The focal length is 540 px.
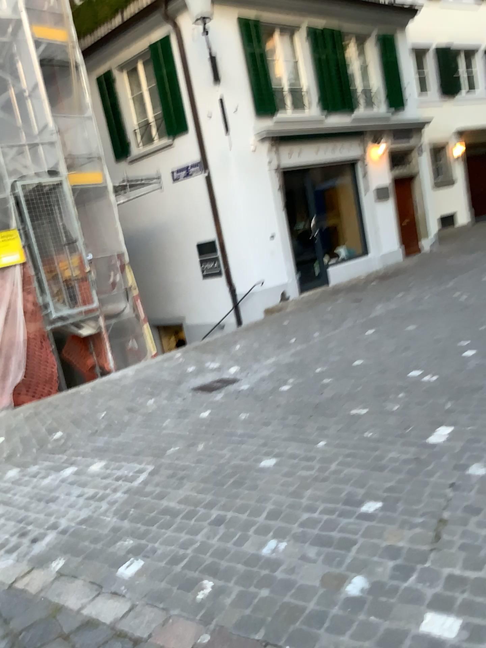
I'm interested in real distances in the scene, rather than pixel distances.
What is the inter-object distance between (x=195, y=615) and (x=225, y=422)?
210 centimetres

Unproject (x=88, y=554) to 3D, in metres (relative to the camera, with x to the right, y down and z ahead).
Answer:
(-0.76, 1.17, 2.66)

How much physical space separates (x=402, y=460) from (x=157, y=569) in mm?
1395

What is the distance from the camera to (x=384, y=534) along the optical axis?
7.55ft

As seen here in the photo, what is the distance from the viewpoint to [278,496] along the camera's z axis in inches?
111

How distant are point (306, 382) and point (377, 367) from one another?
2.08ft

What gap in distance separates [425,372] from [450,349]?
585 mm

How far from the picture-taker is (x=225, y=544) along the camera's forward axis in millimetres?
2490

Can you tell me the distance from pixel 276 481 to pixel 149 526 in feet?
2.36

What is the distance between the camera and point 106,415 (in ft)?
16.1

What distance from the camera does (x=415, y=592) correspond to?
1924 millimetres

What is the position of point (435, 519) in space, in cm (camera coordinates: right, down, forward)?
(84, 88, 233)

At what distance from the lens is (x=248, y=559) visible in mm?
2336

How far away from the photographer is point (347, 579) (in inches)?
81.3

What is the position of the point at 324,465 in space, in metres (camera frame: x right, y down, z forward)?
(0.47, 0.85, 3.06)

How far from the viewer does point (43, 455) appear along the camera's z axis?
425 centimetres

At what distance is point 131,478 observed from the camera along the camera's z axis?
3.47m
